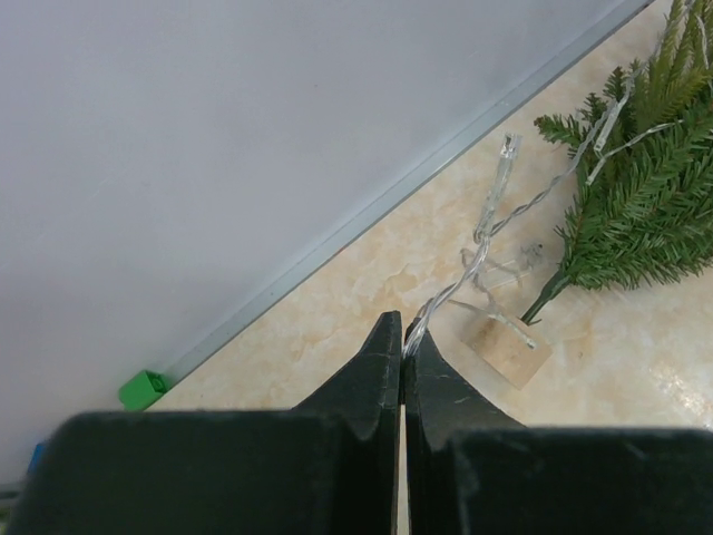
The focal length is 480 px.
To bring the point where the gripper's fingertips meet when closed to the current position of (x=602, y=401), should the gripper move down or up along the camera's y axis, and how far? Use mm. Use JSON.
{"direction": "down", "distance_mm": 110}

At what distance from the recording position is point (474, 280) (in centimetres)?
51.1

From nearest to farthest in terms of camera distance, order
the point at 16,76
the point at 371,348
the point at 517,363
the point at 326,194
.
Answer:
the point at 371,348 < the point at 16,76 < the point at 517,363 < the point at 326,194

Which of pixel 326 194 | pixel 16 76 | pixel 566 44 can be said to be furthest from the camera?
pixel 566 44

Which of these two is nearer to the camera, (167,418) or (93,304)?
(167,418)

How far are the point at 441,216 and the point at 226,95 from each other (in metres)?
0.275

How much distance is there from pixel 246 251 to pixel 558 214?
0.349 m

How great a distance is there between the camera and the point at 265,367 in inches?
21.85

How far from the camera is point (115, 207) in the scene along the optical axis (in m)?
0.407

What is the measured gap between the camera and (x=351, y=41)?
424mm

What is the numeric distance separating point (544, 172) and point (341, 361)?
319 mm

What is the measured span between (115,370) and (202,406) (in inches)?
3.98

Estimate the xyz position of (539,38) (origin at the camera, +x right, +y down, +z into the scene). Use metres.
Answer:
(0.226, -0.283, 0.573)

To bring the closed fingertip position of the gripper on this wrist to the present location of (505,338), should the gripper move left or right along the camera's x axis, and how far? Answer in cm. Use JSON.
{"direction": "right", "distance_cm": 13.4}

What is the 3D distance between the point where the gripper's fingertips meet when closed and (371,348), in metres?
0.035

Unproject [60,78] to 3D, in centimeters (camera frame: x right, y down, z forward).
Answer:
(-18.4, -11.8, 31.7)

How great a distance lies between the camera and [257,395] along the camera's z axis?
0.545 metres

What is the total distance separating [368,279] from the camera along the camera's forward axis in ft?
1.832

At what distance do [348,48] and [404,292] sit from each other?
25.6cm

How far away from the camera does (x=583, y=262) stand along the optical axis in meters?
0.432

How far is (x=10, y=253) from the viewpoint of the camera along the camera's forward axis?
38.2 centimetres

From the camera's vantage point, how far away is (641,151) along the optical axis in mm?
405

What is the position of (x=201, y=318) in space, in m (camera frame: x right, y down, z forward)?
(-0.180, 0.059, 0.580)

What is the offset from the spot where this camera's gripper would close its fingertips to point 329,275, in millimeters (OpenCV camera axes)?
(-45, -9, 426)

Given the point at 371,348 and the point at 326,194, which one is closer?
the point at 371,348

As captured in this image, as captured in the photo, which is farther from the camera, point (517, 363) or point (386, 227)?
point (386, 227)

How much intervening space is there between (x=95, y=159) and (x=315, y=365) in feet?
0.957
